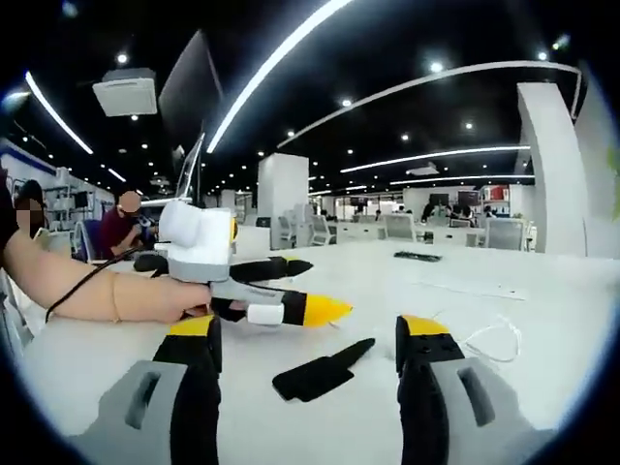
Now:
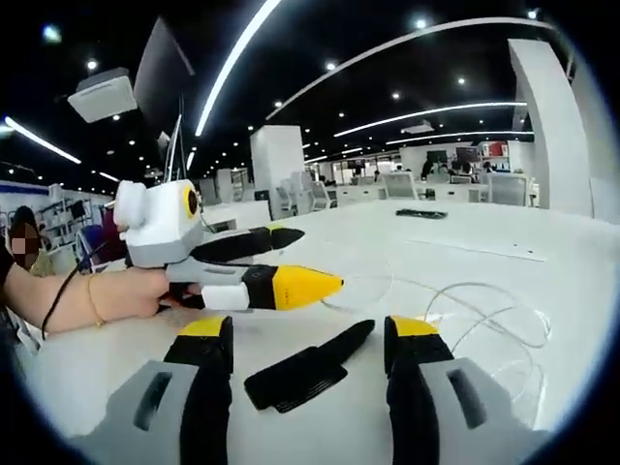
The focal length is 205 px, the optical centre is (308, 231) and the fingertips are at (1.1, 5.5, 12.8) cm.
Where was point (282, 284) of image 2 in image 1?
[310, 307]
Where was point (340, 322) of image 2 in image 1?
[345, 339]
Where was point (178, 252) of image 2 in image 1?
[223, 273]
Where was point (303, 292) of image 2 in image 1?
[322, 314]
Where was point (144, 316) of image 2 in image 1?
[166, 321]
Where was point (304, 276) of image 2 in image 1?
[326, 302]
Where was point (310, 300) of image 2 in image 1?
[325, 320]
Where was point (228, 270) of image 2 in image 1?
[267, 293]
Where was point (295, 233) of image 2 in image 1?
[306, 265]
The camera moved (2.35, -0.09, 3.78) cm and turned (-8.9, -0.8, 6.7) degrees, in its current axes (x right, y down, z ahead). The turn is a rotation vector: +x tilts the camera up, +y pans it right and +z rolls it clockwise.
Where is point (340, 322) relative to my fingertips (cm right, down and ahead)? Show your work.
In image 1: (345, 339)
Lens distortion: too large to triangulate
Depth by eye ≈ 15.0 cm
Right of the camera ≈ 2.5 cm
Down from the camera ≈ 7.2 cm
Offset = (right, down, depth) - fingertips = (2.5, 7.2, 15.0) - (1.1, 5.5, 12.8) = (1.4, 1.7, 2.2) cm
Is that point where the fingertips would close? no
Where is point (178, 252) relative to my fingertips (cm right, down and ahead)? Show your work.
In image 1: (223, 273)
Lens distortion: too large to triangulate
Depth by eye ≈ 13.9 cm
Right of the camera ≈ -10.3 cm
Down from the camera ≈ 1.7 cm
Offset = (right, down, depth) - fingertips = (-10.3, 1.7, 13.9) - (1.1, 5.5, 12.8) = (-11.4, -3.8, 1.1) cm
Is that point where the fingertips would close? no
